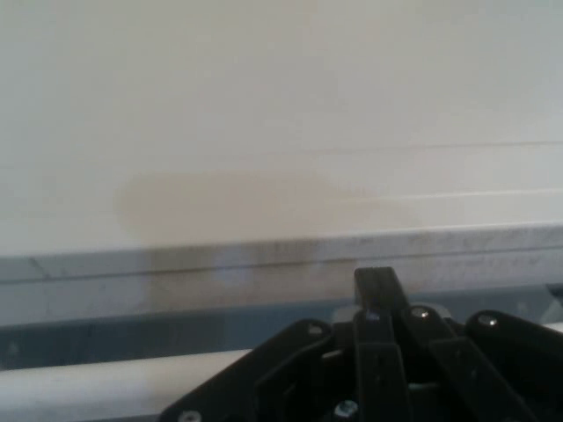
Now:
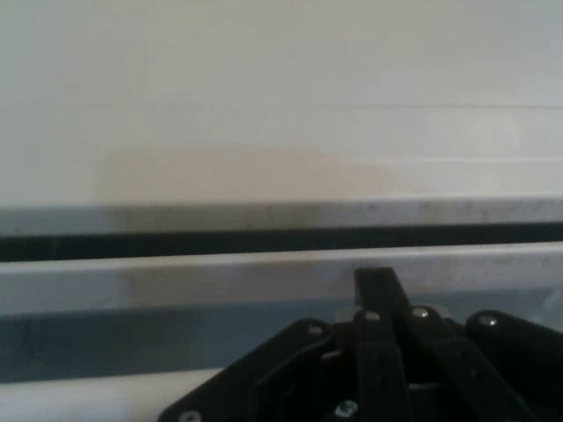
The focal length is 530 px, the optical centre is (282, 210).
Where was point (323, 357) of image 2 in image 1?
moved
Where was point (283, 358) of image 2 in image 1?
on the gripper
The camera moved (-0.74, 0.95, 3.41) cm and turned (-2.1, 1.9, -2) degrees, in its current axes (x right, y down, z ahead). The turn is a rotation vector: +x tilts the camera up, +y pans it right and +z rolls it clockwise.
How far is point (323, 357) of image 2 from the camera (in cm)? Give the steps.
In image 1: it moved, so can't triangulate
Depth by eye ≈ 12.8 cm
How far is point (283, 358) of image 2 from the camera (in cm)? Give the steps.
In image 1: it moves with the camera, so can't triangulate
Depth by eye ≈ 12.1 cm
